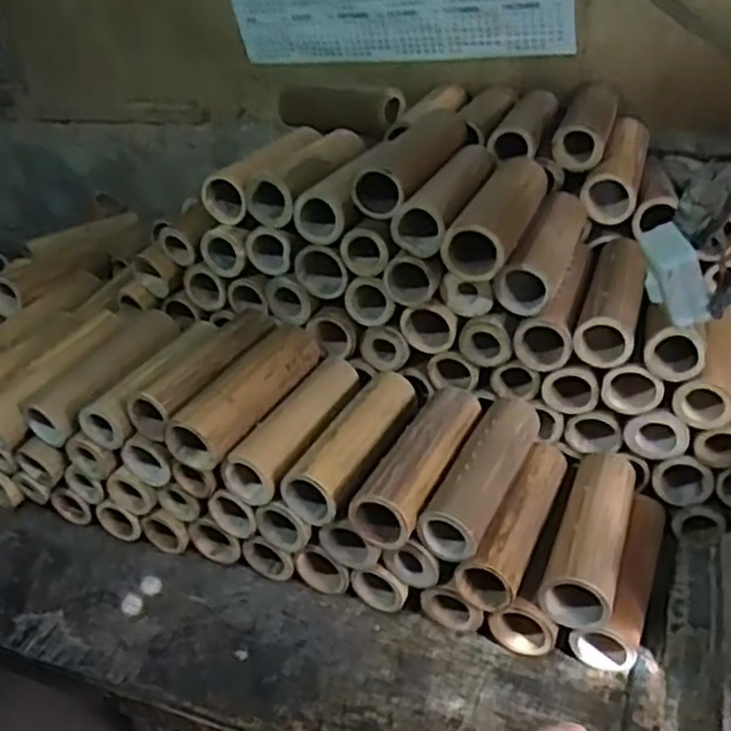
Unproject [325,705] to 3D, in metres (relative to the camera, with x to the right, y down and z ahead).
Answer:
(-0.032, 0.276, 0.600)

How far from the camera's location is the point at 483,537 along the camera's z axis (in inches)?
23.99

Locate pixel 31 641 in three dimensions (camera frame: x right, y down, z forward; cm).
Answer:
(-30.9, 25.6, 68.3)

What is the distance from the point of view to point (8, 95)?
1239 millimetres

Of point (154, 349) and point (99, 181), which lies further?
point (99, 181)

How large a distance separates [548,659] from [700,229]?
397 mm

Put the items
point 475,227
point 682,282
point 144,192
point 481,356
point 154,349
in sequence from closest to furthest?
point 682,282
point 475,227
point 481,356
point 154,349
point 144,192

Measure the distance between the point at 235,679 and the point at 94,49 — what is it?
98.0cm

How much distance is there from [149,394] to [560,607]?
396 millimetres

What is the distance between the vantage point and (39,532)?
80.1 cm

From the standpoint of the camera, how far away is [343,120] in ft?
2.93

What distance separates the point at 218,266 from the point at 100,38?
586mm

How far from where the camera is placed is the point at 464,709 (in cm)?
58.8

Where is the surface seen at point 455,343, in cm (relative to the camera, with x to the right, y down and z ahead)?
(8.8, -2.2, 71.7)

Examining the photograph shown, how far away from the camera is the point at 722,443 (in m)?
0.67

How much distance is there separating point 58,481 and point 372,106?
21.67 inches

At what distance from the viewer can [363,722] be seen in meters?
0.58

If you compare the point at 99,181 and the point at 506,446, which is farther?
the point at 99,181

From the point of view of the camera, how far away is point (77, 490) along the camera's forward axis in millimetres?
776

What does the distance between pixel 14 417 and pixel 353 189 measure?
40.8 centimetres

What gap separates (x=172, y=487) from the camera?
713mm

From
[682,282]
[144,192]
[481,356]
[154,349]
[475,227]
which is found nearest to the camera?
[682,282]
